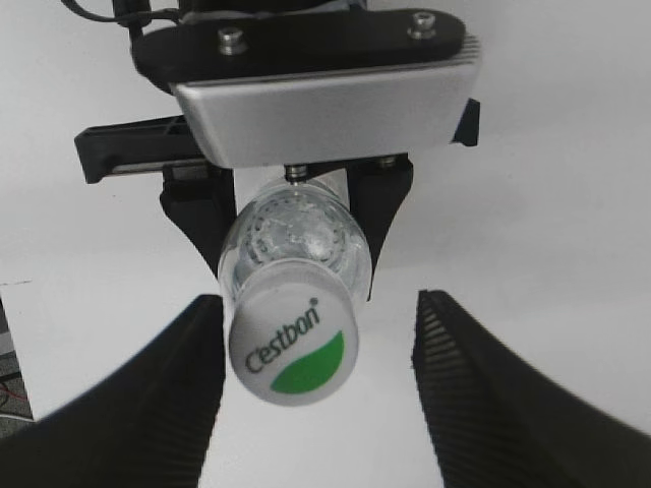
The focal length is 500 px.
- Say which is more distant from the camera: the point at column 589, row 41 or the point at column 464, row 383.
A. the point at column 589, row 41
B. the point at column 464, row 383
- A
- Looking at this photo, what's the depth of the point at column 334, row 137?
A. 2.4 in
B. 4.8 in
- B
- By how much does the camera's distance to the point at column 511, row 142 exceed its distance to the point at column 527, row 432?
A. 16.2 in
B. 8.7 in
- B
